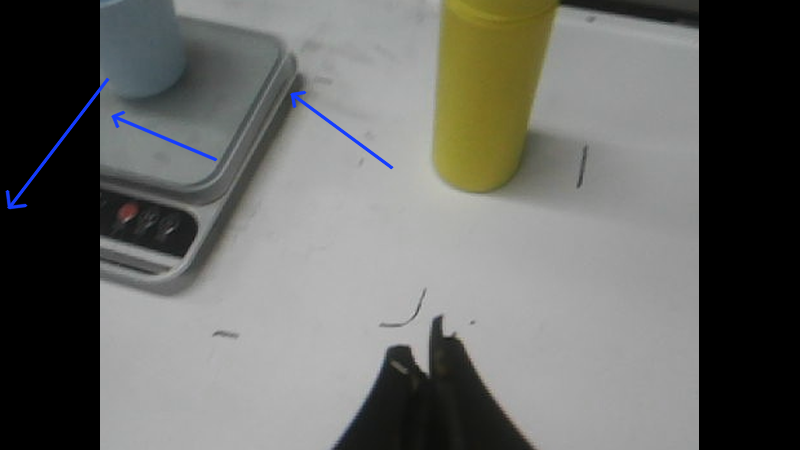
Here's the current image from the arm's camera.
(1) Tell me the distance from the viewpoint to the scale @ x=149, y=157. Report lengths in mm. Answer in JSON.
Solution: {"value_mm": 412}
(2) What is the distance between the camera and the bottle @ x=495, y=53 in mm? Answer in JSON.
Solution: {"value_mm": 330}
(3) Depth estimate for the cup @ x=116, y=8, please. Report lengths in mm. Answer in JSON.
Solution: {"value_mm": 366}
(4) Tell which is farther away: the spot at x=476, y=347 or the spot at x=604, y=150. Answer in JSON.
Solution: {"value": "spot at x=604, y=150"}
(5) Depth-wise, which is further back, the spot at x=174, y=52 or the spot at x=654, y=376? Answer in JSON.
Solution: {"value": "spot at x=174, y=52"}
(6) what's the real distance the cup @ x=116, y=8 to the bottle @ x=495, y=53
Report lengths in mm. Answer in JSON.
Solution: {"value_mm": 216}
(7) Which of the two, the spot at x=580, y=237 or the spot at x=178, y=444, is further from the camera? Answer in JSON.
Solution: {"value": "spot at x=580, y=237"}
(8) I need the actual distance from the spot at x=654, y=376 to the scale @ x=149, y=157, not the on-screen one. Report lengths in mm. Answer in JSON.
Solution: {"value_mm": 336}
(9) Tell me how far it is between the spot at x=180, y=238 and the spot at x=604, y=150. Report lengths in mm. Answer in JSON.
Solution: {"value_mm": 298}
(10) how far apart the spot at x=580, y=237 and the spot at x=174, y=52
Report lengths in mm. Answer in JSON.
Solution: {"value_mm": 294}
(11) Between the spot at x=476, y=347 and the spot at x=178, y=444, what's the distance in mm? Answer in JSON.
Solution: {"value_mm": 173}
